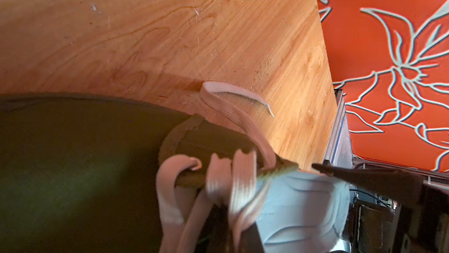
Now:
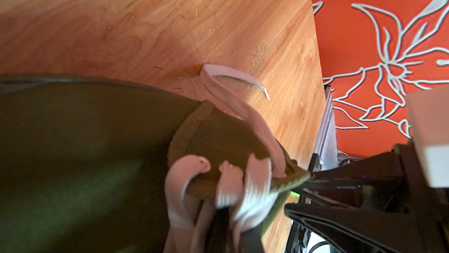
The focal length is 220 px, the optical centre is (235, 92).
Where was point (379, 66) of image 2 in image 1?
[392, 70]
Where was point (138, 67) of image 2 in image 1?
[145, 99]
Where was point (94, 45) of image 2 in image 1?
[105, 85]
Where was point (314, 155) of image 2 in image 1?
[326, 162]
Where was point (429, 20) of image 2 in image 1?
[443, 22]
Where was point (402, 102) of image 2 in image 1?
[418, 106]
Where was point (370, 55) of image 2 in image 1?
[382, 58]
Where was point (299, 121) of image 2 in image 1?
[308, 129]
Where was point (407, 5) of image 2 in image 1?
[418, 7]
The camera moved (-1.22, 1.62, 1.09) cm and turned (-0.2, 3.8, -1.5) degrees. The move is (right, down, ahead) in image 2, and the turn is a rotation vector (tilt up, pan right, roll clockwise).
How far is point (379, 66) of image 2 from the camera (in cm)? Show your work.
In image 1: (392, 70)
Lens distortion: small
Corrected for the turn = (392, 70) rotated by (0.2, -3.8, 1.5) degrees = (371, 74)
Parallax in x = 371 − 379 = -8 px, too small to triangulate
Depth ≈ 54.2 cm
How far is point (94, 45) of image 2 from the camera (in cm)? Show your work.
In image 1: (105, 85)
Lens distortion: small
Corrected for the turn = (105, 85) rotated by (0.2, -3.8, 1.5) degrees = (85, 80)
Parallax in y = 80 − 45 = 35 px
Pixels from centre = 80 − 92 = -12 px
Depth = (focal length × move down − pixels from centre × move ahead) ÷ parallax = (220 × 1.62 − (-12) × 1.09) ÷ 35 = (356.4 − (-13.08)) ÷ 35 = 369.48 ÷ 35 = 10.6 cm
